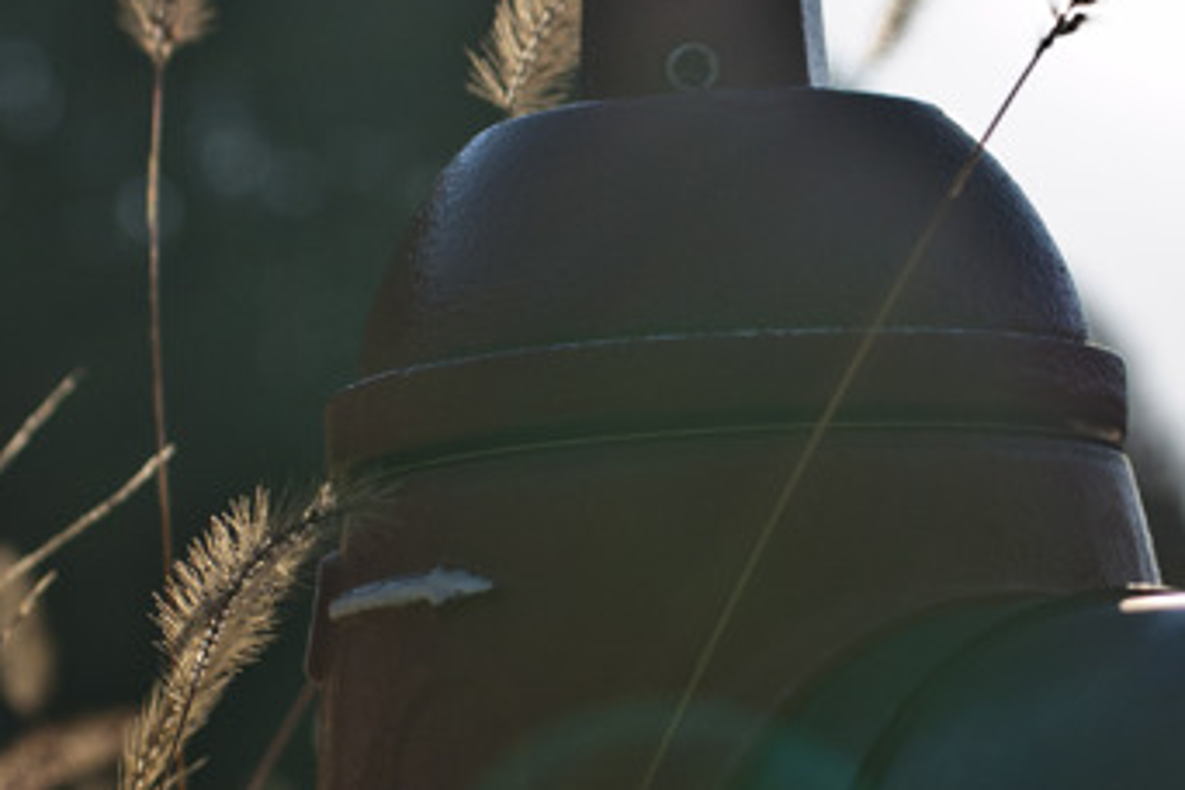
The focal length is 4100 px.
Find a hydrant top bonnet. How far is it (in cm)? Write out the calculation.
Location: (718, 233)
Endpoints: (407, 233), (1048, 233)
Span in pixels = 1048 - 407 = 641 px
True span ≈ 10.7 cm
Distance = focal length × true span / span in pixels = 4100 × 10.7 / 641 = 68.4 cm
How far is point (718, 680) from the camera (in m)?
0.664
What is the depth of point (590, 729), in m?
0.663
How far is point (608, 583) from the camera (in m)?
0.667
